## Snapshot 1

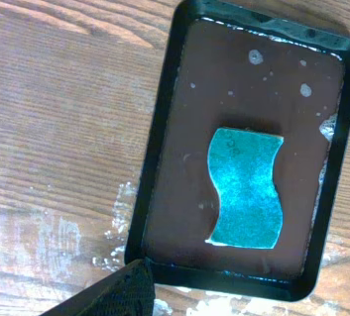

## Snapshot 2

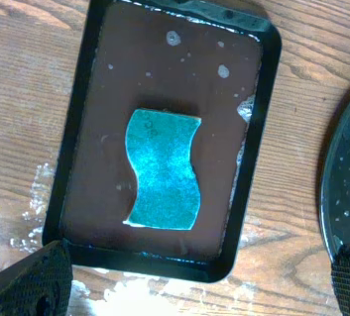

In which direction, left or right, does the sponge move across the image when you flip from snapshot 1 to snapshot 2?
left

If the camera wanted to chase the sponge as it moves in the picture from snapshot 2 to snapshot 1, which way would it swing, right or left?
right

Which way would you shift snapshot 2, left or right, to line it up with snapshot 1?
right

